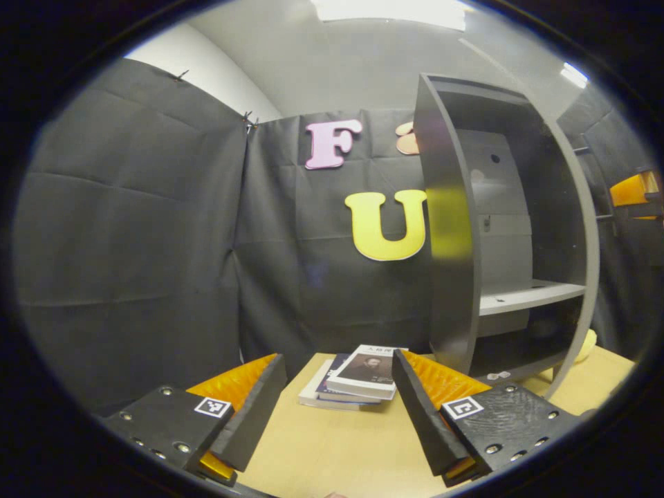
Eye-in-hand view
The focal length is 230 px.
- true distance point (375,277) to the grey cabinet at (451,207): 0.515 meters
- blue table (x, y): blue table not found
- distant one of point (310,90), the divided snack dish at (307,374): can't see any divided snack dish
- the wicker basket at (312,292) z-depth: not visible
